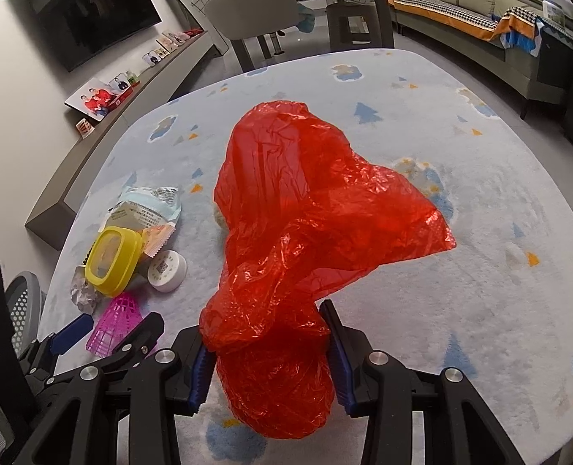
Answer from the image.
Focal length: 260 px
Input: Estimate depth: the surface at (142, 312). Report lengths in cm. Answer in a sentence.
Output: The camera is separated from the surface at (142, 312) by 20.5 cm.
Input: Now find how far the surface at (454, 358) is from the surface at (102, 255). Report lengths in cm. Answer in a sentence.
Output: Between the surface at (102, 255) and the surface at (454, 358), the distance is 30.7 cm.
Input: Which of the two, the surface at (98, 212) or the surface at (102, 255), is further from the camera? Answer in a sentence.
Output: As for the surface at (98, 212) and the surface at (102, 255), the farther away is the surface at (98, 212).
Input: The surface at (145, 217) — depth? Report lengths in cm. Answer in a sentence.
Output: The surface at (145, 217) lies at roughly 23.4 cm from the camera.
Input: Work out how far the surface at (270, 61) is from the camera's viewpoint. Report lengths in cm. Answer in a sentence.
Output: The camera sees the surface at (270, 61) at a depth of 181.7 cm.
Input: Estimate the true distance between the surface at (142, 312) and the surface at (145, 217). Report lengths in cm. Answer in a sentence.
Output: The direct distance between the surface at (142, 312) and the surface at (145, 217) works out to 9.4 cm.
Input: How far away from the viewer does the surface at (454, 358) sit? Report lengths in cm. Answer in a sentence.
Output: The distance from the camera to the surface at (454, 358) is 12.7 cm.
